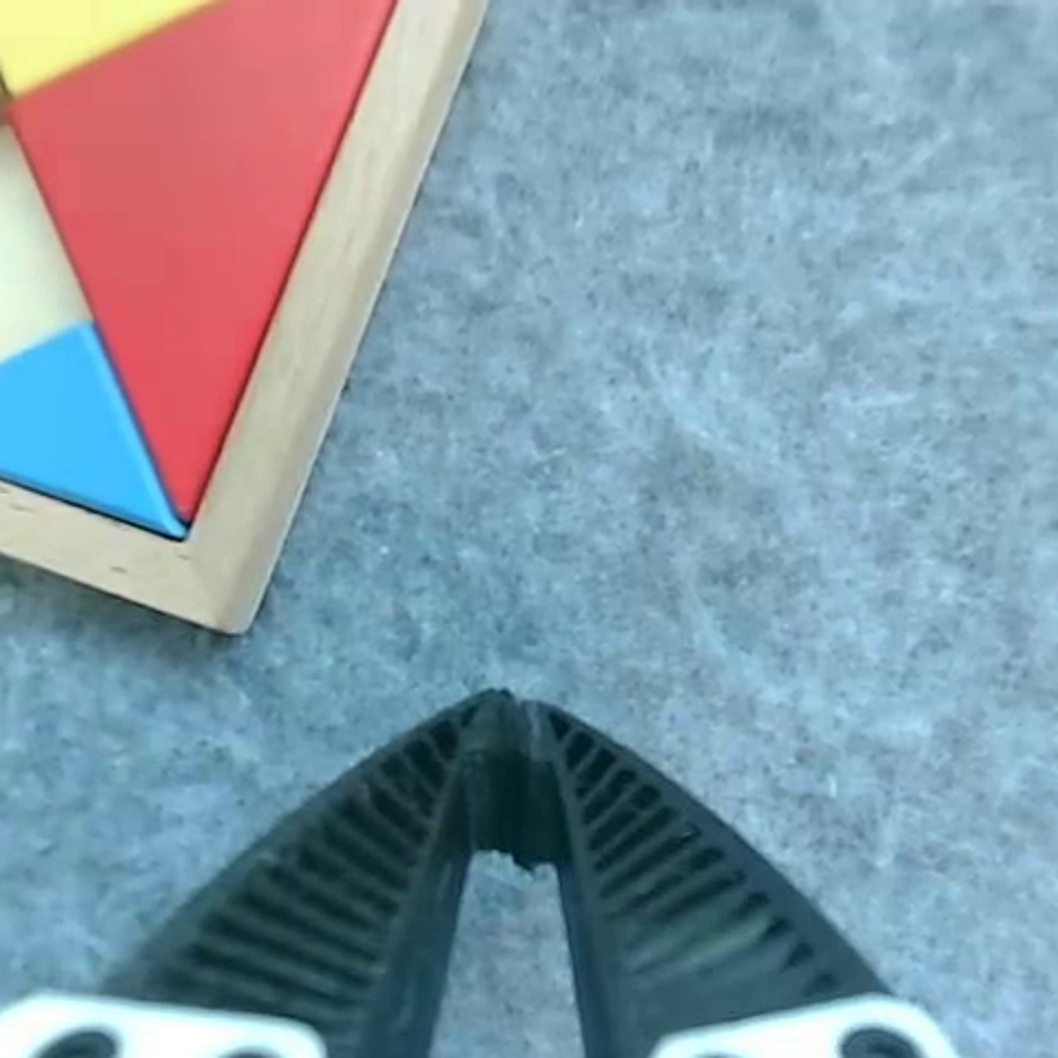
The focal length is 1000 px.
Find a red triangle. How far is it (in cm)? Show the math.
Location: (182, 153)
Edge pixels: (30, 158), (291, 261)
Size in the image = √((291 - 30)² + (261 - 158)²) = 281 px
Real size ≈ 4.1 cm
Distance from the camera = focal length · real size / size in the image = 1000 · 4.1 / 281 = 14.6 cm
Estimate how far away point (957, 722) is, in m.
0.133
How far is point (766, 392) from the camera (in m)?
0.140
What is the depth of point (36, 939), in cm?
13.5
